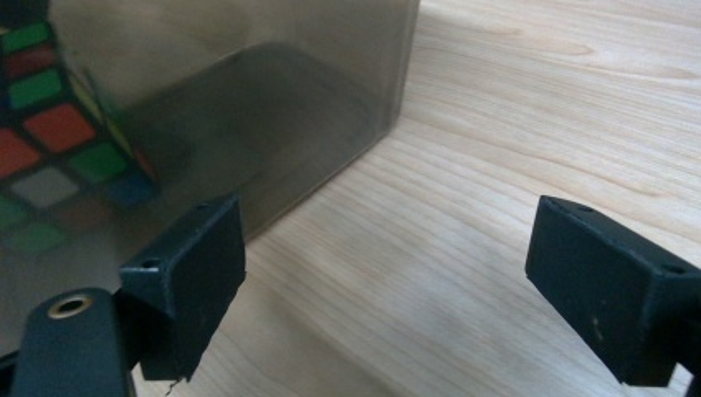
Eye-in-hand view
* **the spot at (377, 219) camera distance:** 15 centimeters
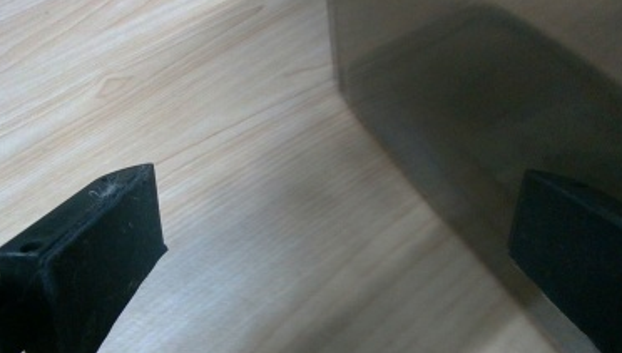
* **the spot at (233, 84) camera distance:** 20 centimeters
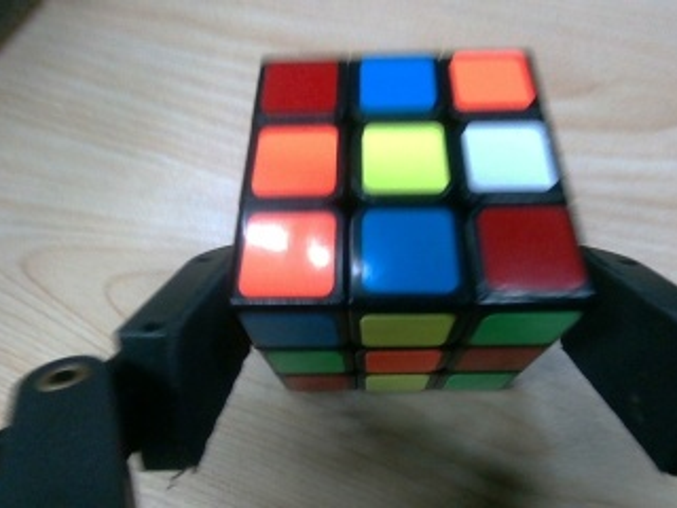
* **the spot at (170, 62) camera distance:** 18 centimeters
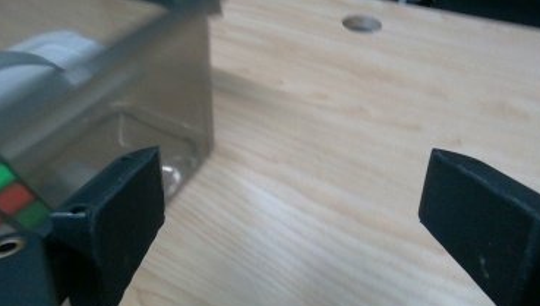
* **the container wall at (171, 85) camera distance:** 18 centimeters
